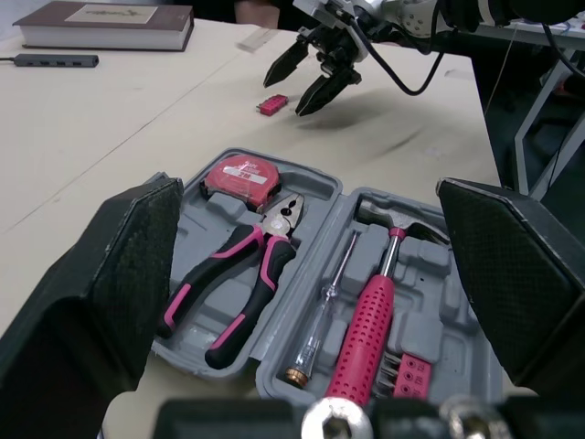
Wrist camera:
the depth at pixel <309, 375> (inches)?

7.6 in or so.

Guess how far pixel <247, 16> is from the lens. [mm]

It's about 836 mm away.

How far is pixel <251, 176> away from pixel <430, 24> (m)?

Straight line: 0.261 m.

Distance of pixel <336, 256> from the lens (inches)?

About 9.8 in from the camera.

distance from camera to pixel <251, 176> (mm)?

The camera is 308 mm from pixel <251, 176>.

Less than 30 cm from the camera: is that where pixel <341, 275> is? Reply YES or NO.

YES

